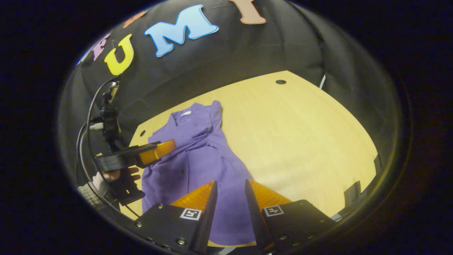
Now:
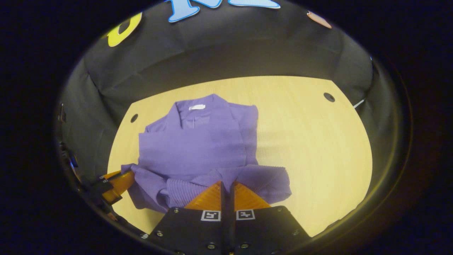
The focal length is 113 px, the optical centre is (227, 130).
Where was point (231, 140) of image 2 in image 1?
[205, 122]
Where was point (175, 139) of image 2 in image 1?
[173, 133]
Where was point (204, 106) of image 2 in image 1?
[190, 112]
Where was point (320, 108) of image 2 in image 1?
[273, 92]
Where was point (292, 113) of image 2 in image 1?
[247, 100]
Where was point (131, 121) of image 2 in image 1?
[140, 135]
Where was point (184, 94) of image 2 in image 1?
[178, 108]
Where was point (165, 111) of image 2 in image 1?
[165, 121]
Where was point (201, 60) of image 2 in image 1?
[184, 83]
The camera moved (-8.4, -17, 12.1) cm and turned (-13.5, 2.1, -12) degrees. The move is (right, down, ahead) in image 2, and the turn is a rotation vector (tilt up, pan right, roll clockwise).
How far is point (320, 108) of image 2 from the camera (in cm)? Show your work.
In image 1: (273, 92)
Lens distortion: too large to triangulate
Depth by eye: about 28.1 cm
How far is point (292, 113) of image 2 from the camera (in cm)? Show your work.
In image 1: (247, 100)
Lens distortion: too large to triangulate
Depth by eye: about 29.5 cm
